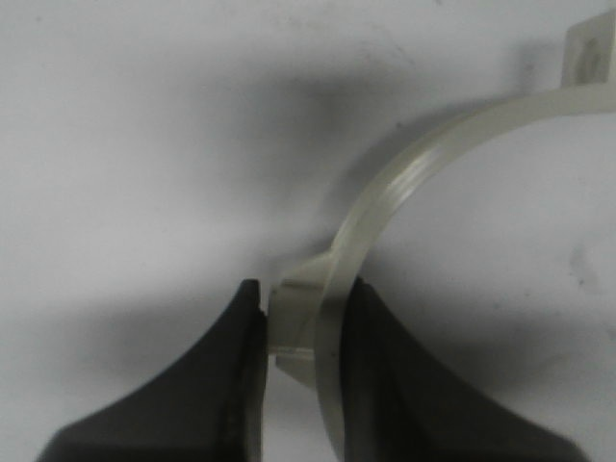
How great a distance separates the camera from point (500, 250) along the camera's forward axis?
0.145 meters

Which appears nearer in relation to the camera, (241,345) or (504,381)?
(241,345)

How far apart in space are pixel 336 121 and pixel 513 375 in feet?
0.319

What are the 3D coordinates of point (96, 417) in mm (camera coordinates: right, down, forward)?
(-29, 28, 64)

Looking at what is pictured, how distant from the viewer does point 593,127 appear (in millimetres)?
142

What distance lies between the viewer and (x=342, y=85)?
0.136 meters

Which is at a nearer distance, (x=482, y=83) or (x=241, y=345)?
(x=241, y=345)

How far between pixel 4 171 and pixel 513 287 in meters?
0.152

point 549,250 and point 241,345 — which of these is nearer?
point 241,345

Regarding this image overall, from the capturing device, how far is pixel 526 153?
14.2cm

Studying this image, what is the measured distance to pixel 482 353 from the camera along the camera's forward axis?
14.9cm

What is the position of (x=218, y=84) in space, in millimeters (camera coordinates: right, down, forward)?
(-26, -35, 133)

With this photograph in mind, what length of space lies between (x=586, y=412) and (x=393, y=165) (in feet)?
0.350

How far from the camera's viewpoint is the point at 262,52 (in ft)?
0.438

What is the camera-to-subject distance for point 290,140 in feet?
0.447

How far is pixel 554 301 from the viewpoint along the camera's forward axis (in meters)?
0.149

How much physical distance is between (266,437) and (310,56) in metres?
0.115

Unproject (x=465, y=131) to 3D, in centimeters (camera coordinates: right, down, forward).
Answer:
(3.8, -1.9, 11.6)

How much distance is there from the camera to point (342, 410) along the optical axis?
0.123m

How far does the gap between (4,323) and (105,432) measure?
0.099 meters

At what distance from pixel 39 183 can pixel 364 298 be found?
95mm
